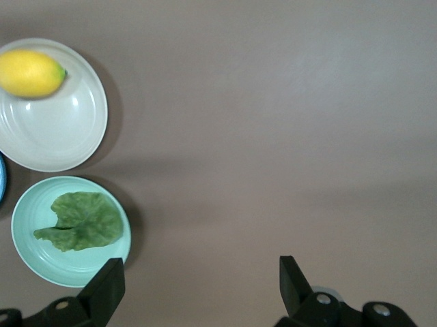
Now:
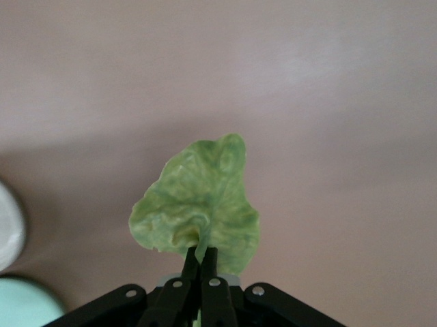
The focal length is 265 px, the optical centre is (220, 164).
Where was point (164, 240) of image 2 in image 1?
moved
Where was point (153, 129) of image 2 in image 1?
[257, 35]
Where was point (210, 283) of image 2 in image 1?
on the gripper
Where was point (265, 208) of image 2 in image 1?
[352, 126]
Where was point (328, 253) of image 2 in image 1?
[405, 179]
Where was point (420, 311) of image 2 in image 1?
out of view
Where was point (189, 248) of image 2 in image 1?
on the gripper
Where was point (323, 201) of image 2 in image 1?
[408, 124]
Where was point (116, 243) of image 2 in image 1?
[198, 152]
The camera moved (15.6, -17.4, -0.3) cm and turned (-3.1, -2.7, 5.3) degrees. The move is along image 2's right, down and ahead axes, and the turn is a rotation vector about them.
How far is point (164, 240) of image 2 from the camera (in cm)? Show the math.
Same point in image 1: it moved, so can't triangulate
Depth by eye ≈ 15.9 cm
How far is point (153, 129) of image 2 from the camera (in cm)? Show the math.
Same point in image 1: (257, 35)
Lens distortion: small
Corrected for the turn = (257, 35) rotated by (3.1, 2.7, -5.3) degrees = (258, 12)
Disparity in y = 12 − 129 = -117 px
Pixels from centre = 12 − 164 = -152 px
Depth = (focal length × move down − pixels from centre × move ahead) / disparity = (265 × (-17.4) − (-152) × (-0.3)) / (-117) = (-4611 − 45.6) / (-117) = -4656.6 / (-117) = 39.8 cm
